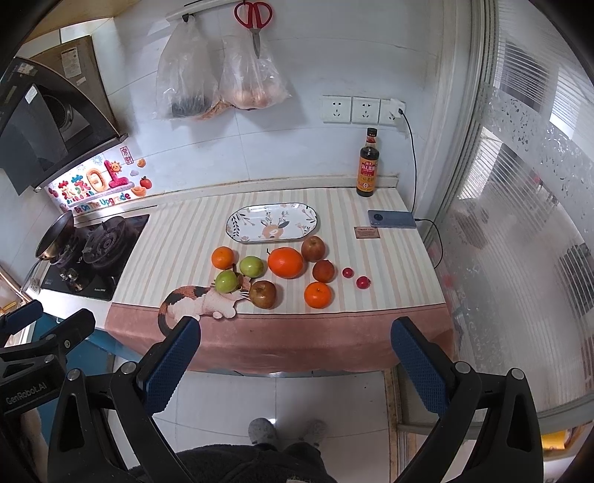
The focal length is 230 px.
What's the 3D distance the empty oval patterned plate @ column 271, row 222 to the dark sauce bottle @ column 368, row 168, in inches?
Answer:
13.8 inches.
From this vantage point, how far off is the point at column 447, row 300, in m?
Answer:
0.621 meters.
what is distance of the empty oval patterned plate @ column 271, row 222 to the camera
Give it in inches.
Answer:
27.4 inches.
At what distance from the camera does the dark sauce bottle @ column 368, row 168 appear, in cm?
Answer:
66.9 centimeters.
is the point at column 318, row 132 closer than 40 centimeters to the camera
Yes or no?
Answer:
No.
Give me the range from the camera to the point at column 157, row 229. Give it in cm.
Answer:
73.5 centimeters.
